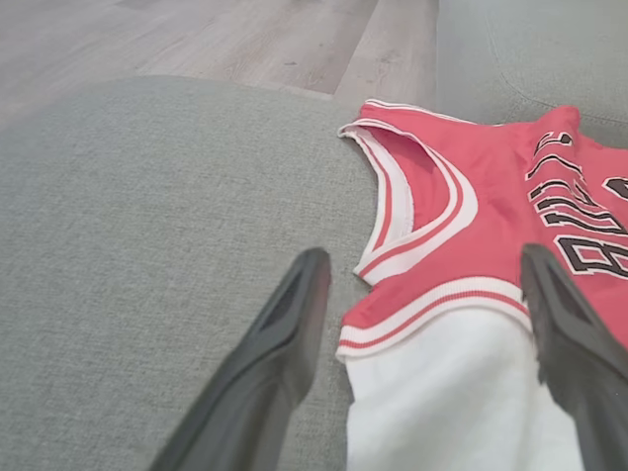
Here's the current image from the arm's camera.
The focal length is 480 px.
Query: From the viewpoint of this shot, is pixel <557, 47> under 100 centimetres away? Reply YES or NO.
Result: YES
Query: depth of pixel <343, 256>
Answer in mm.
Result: I'd say 242 millimetres.
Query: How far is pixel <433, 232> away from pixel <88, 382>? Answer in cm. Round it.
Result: Best guess: 16 centimetres.
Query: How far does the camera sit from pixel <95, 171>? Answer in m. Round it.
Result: Roughly 0.30 metres.
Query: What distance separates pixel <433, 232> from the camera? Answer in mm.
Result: 240 millimetres or so.
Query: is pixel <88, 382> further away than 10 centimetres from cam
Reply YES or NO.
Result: YES
